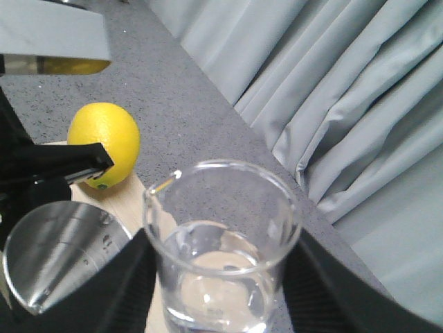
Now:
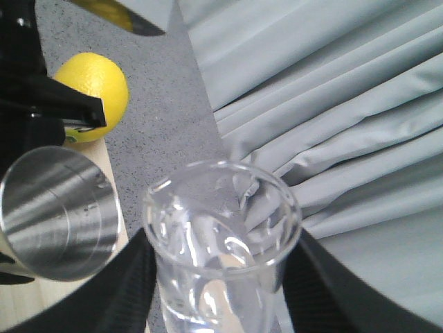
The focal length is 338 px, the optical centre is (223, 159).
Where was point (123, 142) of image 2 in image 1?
[156, 169]
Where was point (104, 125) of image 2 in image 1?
[112, 164]
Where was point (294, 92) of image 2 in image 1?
[300, 52]
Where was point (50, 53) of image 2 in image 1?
[61, 120]
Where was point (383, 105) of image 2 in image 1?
[395, 23]
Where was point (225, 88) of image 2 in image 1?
[235, 79]
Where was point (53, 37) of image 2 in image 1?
[59, 104]
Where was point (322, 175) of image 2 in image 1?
[363, 119]
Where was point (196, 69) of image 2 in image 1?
[201, 74]
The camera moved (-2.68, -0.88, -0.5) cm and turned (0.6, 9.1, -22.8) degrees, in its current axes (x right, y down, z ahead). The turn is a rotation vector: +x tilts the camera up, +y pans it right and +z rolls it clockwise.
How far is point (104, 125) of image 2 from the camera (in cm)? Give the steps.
Same point in image 1: (112, 164)
Lens distortion: small
Without the rotation = (112, 164) rotated by (-0.6, -9.1, 22.8) degrees = (57, 111)
Shift in x = 57 − 104 = -47 px
Pixels from centre = 57 − 223 = -166 px
Depth = (focal length × move right − pixels from centre × move ahead) ÷ shift = (338 × (-2.68) − (-166) × (-0.5)) ÷ (-47) = (-905.84 − 83) ÷ (-47) = -988.84 ÷ (-47) = 21.0 cm
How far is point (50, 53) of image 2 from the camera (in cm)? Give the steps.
Same point in image 1: (61, 120)
Lens distortion: small
Without the rotation = (61, 120) rotated by (-0.6, -9.1, 22.8) degrees = (22, 44)
Shift in x = 22 − 50 = -28 px
Pixels from centre = 22 − 223 = -201 px
Depth = (focal length × move right − pixels from centre × move ahead) ÷ shift = (338 × (-2.68) − (-201) × (-0.5)) ÷ (-28) = (-905.84 − 100.5) ÷ (-28) = -1006.34 ÷ (-28) = 35.9 cm
